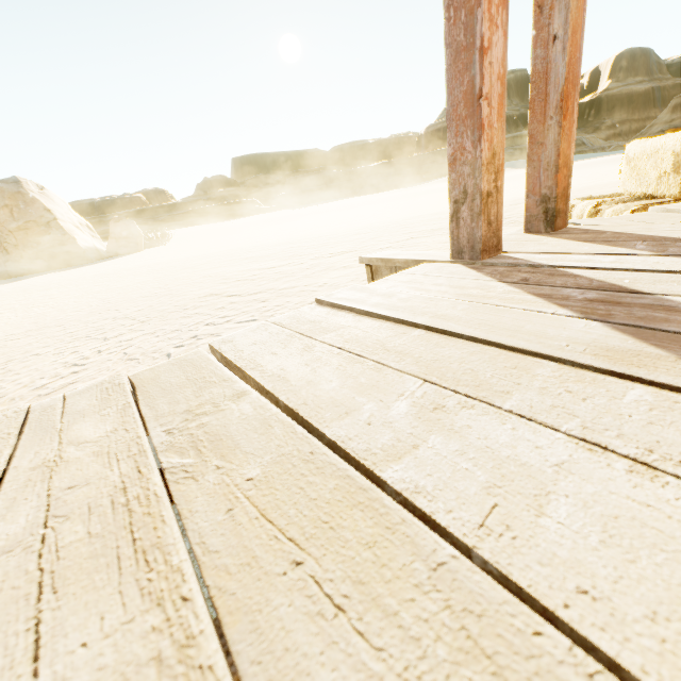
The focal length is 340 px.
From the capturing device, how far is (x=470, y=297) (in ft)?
3.79

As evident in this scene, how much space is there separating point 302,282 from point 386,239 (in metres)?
2.74

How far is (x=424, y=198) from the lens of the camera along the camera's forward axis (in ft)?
65.9

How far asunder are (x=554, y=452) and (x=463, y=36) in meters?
1.60

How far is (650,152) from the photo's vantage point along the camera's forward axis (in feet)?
8.45

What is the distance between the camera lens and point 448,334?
913mm

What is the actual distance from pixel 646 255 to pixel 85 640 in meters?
1.81

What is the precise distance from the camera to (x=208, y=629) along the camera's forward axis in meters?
0.35

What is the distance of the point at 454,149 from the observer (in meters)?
1.51

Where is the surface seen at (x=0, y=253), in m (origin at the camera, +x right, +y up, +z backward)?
(-13.95, 3.56, -13.98)

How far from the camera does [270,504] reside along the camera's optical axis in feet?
1.60

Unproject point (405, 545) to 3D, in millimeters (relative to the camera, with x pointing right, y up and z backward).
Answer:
(76, -239, -396)

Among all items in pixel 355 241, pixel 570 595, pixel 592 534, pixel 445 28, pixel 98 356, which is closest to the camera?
pixel 570 595

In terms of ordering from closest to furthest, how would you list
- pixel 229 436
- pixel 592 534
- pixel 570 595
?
pixel 570 595
pixel 592 534
pixel 229 436

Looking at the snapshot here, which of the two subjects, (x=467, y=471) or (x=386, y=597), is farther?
(x=467, y=471)

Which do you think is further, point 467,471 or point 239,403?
point 239,403

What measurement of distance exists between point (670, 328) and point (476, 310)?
43cm

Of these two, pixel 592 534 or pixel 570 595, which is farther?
pixel 592 534

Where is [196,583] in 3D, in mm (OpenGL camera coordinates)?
(-166, -280, -393)

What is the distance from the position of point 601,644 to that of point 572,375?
464mm

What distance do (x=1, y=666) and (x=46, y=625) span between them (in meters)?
0.04

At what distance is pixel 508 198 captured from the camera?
1007cm

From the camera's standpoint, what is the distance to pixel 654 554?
1.12 ft
